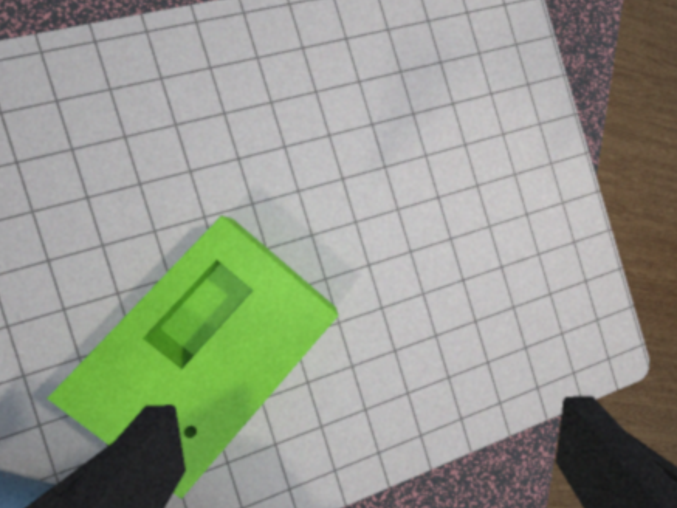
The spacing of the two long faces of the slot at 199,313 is 2.6 cm.
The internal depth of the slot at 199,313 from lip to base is 2.1 cm.
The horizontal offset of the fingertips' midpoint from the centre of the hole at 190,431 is 9.4 cm.
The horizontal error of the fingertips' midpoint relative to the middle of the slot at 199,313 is 7.7 cm.
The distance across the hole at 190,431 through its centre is 0.7 cm.
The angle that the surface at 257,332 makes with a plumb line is 90 degrees.
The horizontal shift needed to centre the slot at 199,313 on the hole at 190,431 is 6.2 cm.
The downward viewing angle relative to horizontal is 86 degrees.
